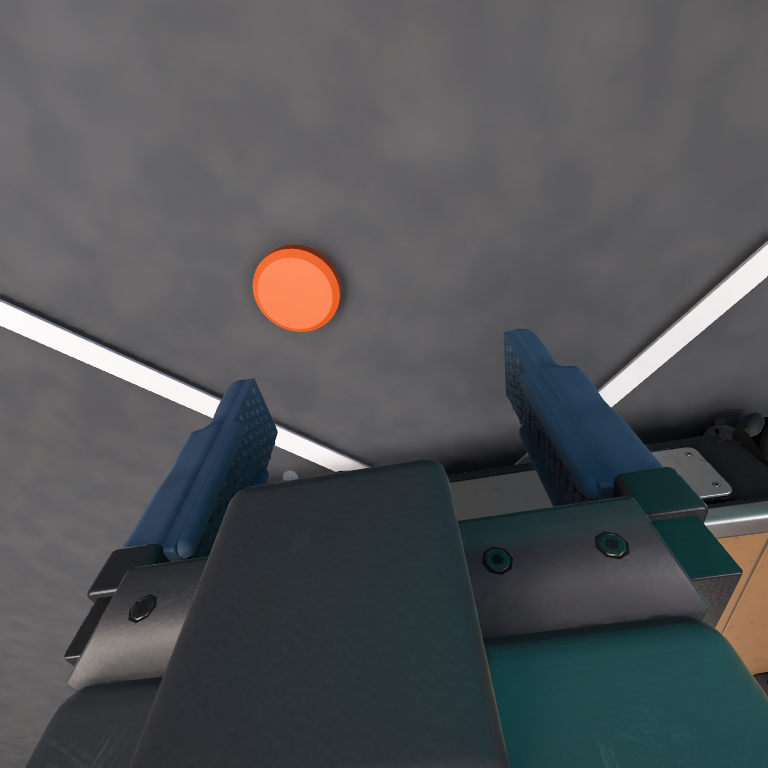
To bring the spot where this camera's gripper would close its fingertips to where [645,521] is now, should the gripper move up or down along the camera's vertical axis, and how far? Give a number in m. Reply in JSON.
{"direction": "down", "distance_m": 0.022}

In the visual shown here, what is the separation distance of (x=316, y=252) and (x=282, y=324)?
0.215 feet

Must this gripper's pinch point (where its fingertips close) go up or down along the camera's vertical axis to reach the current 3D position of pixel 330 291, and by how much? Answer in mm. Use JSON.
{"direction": "up", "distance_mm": 74}

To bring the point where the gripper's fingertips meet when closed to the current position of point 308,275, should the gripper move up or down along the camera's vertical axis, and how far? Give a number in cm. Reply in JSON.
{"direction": "up", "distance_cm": 8.5}

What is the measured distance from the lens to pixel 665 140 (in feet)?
0.91

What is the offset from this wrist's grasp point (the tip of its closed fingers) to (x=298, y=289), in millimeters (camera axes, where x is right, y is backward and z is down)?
(-67, -160, -76)

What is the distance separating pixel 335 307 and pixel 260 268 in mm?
65

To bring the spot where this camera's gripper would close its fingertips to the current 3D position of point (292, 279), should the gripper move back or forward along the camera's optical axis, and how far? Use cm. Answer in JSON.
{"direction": "forward", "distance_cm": 15.6}

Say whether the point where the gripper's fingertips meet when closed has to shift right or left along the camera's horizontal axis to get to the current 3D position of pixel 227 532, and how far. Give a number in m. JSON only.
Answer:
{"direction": "left", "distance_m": 0.020}

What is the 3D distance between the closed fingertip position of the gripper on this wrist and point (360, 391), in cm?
23.8

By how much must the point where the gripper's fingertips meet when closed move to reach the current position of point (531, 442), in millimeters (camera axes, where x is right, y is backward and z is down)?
(48, 29, 18)

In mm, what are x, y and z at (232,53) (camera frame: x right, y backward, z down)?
(-95, -252, -208)

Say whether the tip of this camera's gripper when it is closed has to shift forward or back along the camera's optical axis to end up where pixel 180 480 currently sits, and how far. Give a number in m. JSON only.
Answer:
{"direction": "back", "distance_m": 0.048}

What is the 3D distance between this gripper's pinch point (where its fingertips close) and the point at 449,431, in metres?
0.28

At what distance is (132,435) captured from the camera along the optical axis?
42.7 cm

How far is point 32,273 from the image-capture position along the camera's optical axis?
33.0 centimetres

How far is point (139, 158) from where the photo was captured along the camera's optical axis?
0.28m

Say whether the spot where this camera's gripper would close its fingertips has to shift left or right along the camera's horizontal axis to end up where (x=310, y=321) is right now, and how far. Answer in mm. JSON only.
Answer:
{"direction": "left", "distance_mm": 61}

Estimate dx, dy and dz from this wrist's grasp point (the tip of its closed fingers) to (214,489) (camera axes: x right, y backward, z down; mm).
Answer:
(-45, 50, 28)
